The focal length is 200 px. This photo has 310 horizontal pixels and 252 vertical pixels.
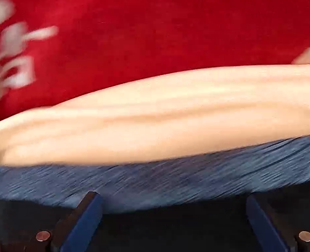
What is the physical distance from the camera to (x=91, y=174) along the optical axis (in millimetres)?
130

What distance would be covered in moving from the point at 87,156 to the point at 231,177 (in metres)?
0.092

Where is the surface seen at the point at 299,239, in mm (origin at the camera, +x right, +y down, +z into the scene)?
(59, 47, 59)

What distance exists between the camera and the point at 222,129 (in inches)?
4.50

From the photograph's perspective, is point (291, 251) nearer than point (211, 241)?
Yes

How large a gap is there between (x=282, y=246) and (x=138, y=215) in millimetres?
92

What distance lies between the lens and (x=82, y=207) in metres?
0.100

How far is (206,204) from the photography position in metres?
0.119

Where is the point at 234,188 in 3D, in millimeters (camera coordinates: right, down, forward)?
(49, 38, 115)

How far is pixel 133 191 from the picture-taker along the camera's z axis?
12.6 cm

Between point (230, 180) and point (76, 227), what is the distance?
9.1 cm

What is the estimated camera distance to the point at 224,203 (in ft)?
0.380

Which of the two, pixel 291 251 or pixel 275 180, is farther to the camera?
pixel 275 180

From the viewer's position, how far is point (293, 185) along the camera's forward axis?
108 mm

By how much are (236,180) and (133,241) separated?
0.252 ft

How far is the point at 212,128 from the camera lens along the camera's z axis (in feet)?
0.377

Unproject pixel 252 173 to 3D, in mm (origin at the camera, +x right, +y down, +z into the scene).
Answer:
(60, 29, 113)

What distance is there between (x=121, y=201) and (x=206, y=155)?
0.207 ft

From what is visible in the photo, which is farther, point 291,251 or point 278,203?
point 278,203

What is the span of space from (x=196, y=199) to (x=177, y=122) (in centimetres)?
4.9

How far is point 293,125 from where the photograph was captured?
4.26 inches
